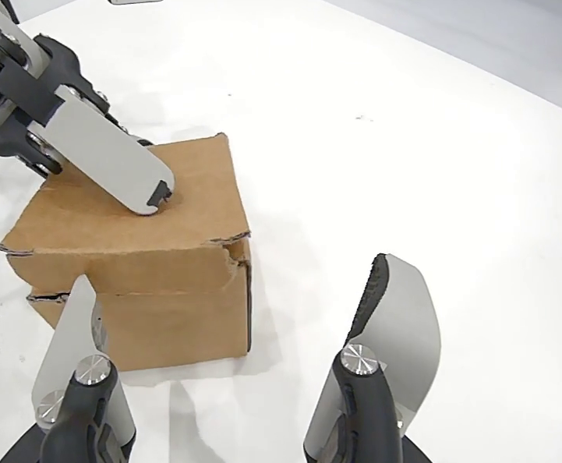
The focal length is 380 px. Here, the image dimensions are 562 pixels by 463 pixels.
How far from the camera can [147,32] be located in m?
0.407

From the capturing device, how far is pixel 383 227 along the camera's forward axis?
0.848 feet

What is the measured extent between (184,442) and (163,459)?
1.2 cm

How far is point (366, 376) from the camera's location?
7.9cm

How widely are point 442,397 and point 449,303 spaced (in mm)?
56

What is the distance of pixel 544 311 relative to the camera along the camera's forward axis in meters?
0.227

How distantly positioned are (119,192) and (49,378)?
7.9 cm

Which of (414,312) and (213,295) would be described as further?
(213,295)

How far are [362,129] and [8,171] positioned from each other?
27.6 cm

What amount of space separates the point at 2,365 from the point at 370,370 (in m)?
0.206

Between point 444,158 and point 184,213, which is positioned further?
point 444,158

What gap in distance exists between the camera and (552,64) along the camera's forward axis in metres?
1.611

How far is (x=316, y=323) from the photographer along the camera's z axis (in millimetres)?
214

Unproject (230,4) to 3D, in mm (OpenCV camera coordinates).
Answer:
(-62, -255, 448)

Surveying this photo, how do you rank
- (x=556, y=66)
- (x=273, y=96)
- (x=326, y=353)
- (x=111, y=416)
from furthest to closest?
(x=556, y=66) → (x=273, y=96) → (x=326, y=353) → (x=111, y=416)

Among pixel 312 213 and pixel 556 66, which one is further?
pixel 556 66

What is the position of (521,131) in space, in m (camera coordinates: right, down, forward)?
(0.186, -0.078, 0.325)

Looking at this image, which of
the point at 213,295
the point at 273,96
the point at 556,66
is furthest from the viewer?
the point at 556,66

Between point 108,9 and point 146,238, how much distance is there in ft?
1.401

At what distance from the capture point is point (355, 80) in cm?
36.0

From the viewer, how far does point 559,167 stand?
11.89 inches

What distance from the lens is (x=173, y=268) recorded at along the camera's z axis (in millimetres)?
134

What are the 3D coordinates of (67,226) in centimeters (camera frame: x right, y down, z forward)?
(-7.9, -0.2, 13.2)
